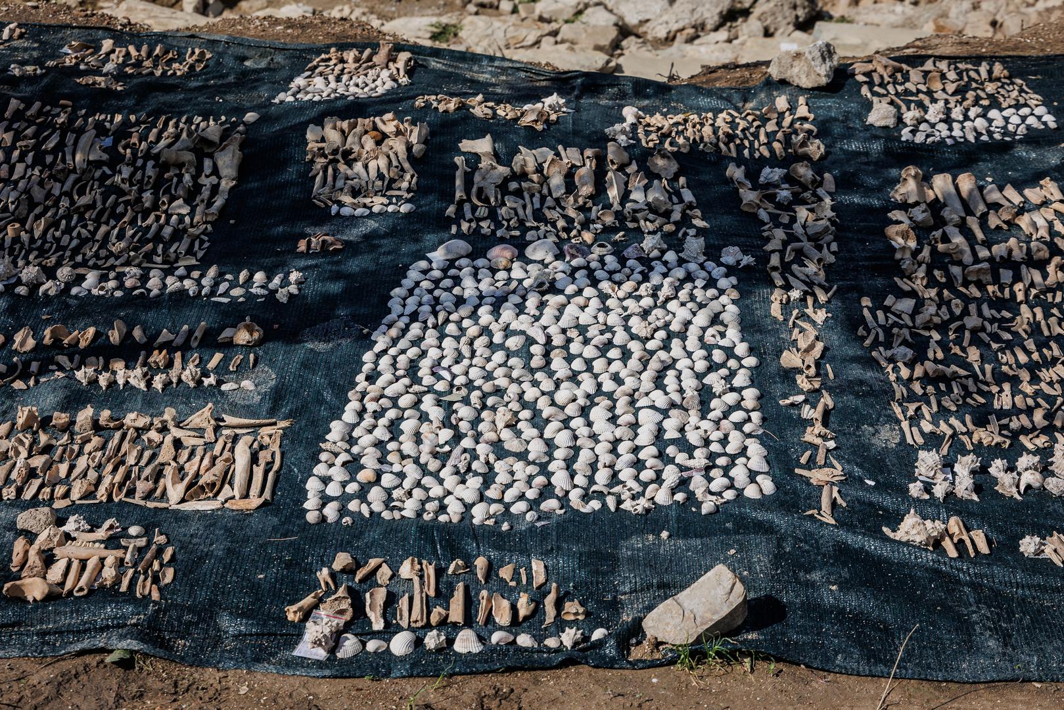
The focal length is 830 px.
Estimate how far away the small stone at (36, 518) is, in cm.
334.4
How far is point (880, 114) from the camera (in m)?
5.355
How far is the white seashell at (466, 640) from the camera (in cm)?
297.1
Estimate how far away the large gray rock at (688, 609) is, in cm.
291.8
